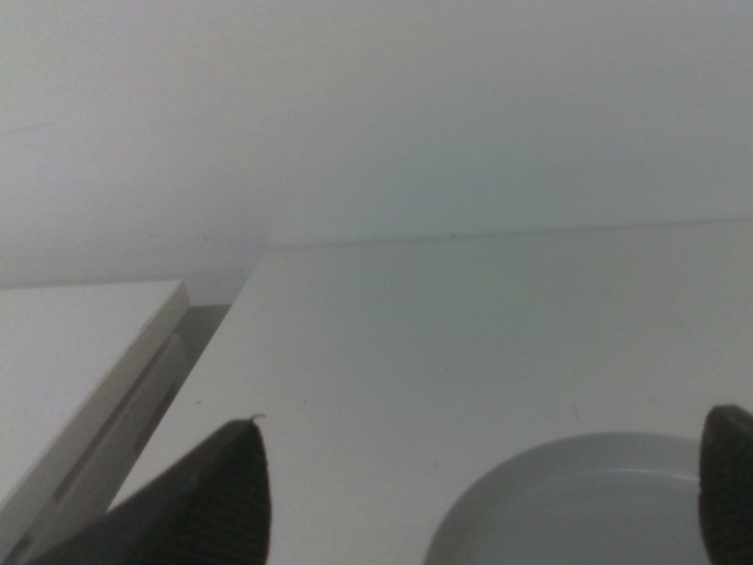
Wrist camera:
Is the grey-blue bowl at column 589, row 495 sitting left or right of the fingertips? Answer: Right!
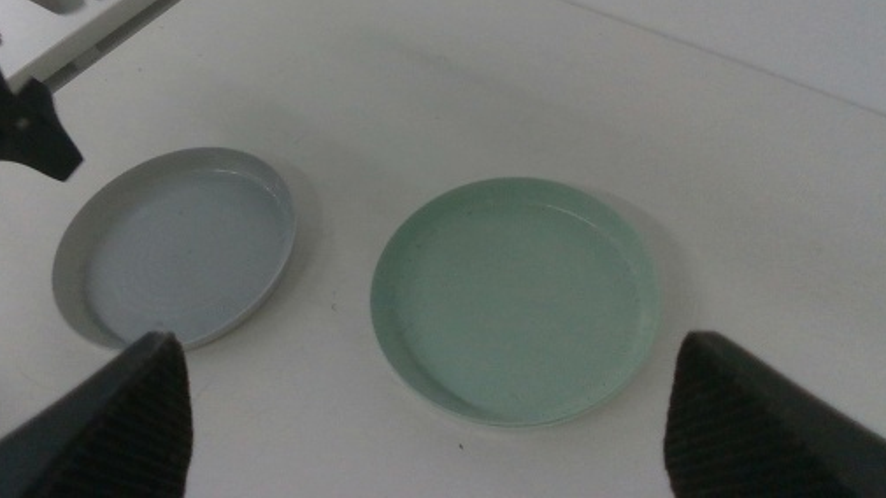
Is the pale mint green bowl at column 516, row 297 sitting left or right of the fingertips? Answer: Right!
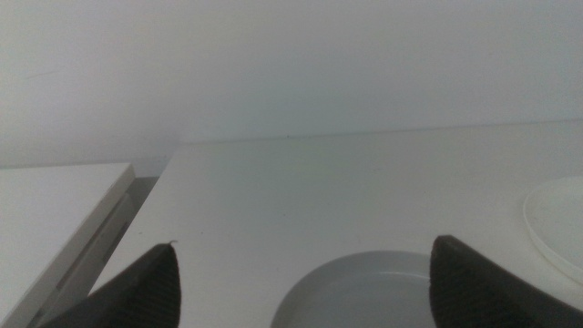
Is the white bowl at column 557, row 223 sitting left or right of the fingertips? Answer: Right!
